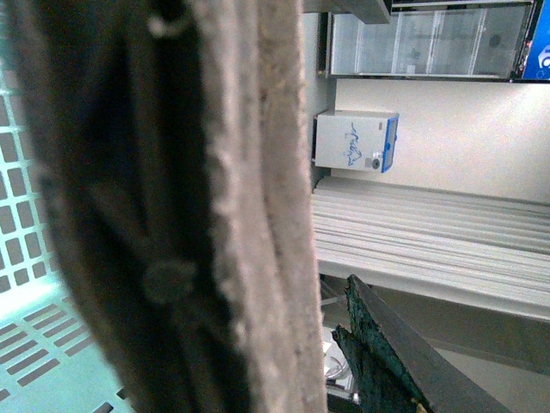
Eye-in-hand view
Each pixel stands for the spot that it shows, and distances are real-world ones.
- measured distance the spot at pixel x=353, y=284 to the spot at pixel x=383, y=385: 2.5 centimetres
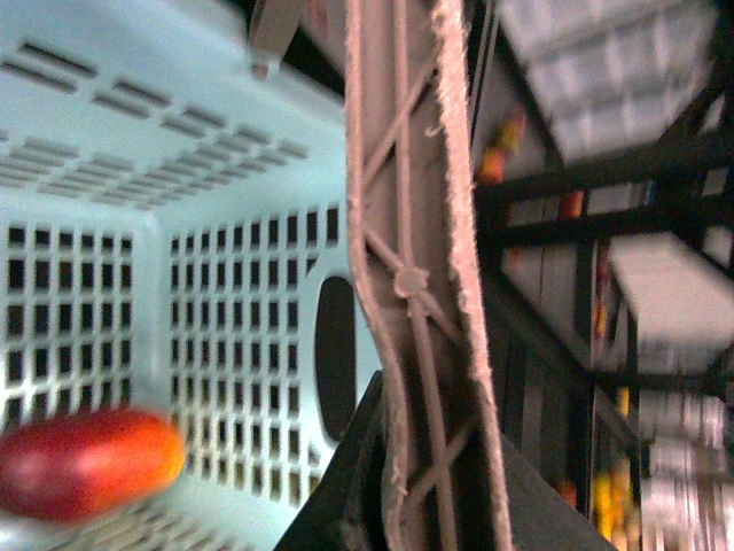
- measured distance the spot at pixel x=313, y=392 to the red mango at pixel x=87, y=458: 14.2 centimetres
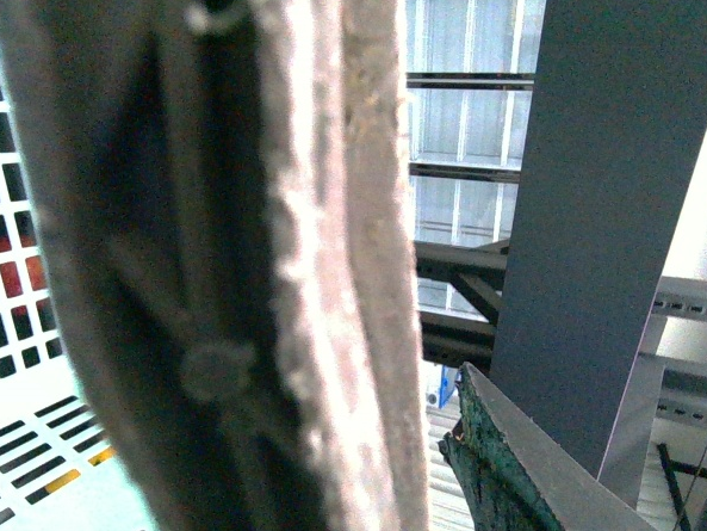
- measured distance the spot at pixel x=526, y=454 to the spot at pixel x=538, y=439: 0.4 centimetres
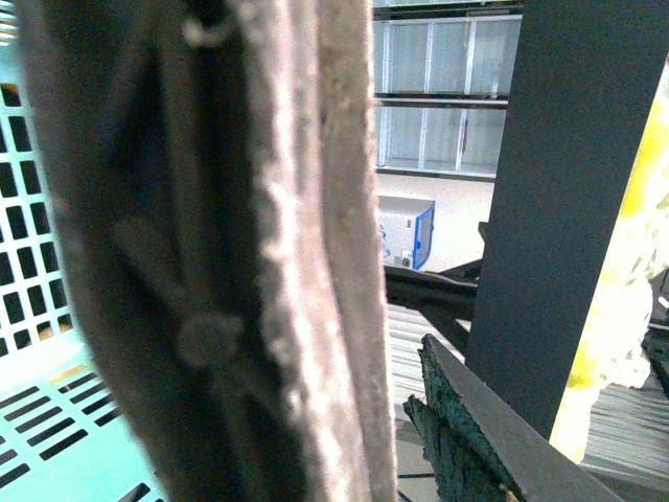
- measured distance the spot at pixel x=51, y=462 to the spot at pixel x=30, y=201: 15.6 centimetres
